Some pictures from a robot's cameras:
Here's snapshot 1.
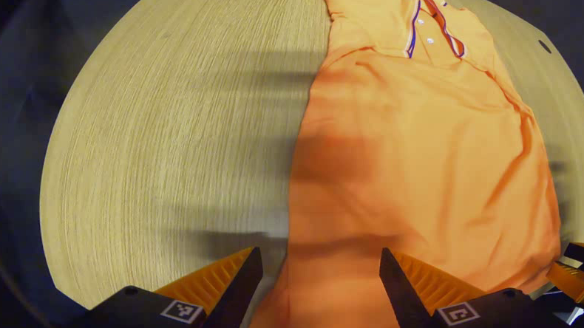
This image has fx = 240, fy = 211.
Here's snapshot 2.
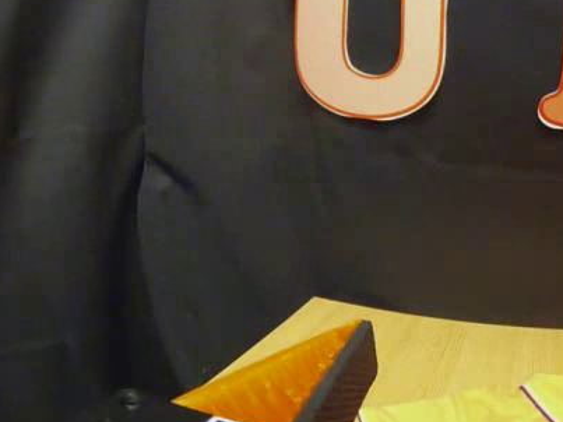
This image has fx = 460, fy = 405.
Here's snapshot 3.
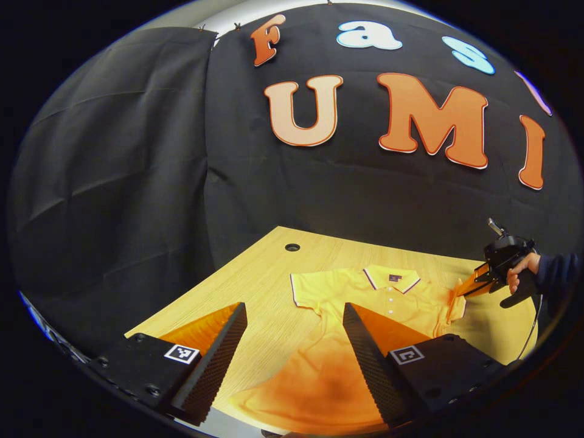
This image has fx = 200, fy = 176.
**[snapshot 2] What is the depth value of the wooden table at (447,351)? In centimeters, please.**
It's roughly 65.6 centimetres from the lens.

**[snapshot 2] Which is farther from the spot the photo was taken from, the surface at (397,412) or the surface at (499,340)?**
The surface at (499,340) is further away.

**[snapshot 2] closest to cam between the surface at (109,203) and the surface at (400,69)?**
The surface at (400,69) is nearer.

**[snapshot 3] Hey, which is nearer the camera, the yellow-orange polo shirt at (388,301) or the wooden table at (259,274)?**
The yellow-orange polo shirt is closest.

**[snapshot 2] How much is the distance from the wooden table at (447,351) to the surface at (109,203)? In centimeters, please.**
Straight line: 66.7 centimetres.

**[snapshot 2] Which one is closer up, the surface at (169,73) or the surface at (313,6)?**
Closer: the surface at (313,6)

